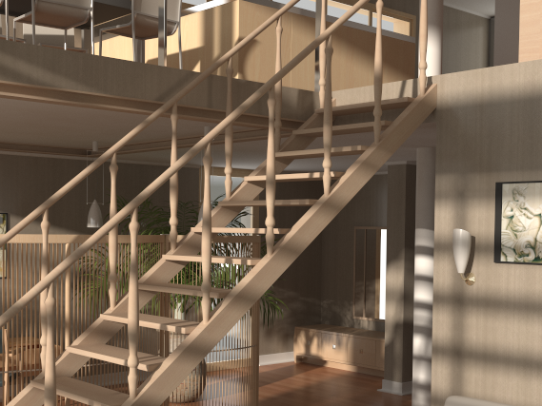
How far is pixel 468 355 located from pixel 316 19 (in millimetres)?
2725

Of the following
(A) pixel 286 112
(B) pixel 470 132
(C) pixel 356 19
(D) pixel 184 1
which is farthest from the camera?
(C) pixel 356 19

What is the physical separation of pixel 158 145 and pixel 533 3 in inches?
150

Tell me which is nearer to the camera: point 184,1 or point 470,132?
point 470,132

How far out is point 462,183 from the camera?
17.3 feet

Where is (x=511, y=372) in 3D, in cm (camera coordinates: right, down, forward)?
(145, 102, 495)

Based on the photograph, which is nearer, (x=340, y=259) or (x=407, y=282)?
(x=407, y=282)

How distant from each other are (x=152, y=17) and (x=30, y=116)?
1.14m

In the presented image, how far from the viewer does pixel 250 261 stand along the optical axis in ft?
14.9

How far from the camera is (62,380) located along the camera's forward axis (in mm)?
4626

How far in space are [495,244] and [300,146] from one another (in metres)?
1.60

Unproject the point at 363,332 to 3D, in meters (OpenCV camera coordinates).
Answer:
(1.11, 1.56, 10.03)

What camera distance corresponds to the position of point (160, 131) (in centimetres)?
707

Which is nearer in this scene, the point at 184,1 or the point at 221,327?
the point at 221,327

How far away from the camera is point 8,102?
18.2ft

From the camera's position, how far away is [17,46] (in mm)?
4792

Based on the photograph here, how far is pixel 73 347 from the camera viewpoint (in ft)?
15.5

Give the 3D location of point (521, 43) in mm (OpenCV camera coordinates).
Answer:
(1548, -987, 5222)

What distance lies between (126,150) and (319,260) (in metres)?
3.64

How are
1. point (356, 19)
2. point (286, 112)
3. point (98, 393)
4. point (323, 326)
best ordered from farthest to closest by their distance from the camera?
point (356, 19) → point (323, 326) → point (286, 112) → point (98, 393)

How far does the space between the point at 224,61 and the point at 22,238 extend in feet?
5.63

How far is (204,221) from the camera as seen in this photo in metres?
4.29

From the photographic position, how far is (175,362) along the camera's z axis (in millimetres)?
4138
